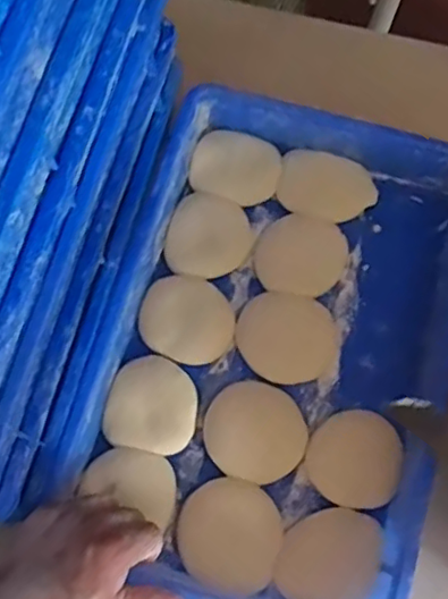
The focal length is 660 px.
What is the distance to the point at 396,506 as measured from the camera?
22.33 inches

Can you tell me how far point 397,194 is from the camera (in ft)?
2.272

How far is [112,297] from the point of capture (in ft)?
1.945

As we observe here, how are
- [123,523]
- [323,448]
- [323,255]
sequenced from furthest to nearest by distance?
[323,255] > [323,448] > [123,523]

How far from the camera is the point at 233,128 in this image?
27.91 inches

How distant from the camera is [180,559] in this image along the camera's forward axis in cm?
56.8

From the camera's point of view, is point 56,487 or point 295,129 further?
point 295,129

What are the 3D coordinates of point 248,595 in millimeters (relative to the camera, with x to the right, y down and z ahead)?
(21, 256, 555)

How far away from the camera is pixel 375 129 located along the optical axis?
653 millimetres

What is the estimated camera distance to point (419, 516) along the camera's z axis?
1.742 feet

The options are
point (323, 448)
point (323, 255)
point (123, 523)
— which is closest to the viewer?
point (123, 523)

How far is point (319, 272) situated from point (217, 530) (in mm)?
266

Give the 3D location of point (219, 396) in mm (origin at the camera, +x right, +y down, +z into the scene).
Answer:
(-4, 91, 615)

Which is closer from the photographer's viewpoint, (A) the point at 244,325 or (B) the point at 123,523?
(B) the point at 123,523

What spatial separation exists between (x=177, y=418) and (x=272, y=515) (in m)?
0.123

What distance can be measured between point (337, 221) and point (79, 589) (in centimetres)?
41.7

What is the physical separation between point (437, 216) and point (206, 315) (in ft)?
0.864

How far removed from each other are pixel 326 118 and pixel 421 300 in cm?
20.3

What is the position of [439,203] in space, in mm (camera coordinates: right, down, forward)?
(226, -100, 684)

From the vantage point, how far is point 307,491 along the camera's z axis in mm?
585

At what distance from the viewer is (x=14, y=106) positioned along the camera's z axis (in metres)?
0.394

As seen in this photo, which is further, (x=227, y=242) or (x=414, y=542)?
(x=227, y=242)

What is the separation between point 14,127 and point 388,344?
393mm
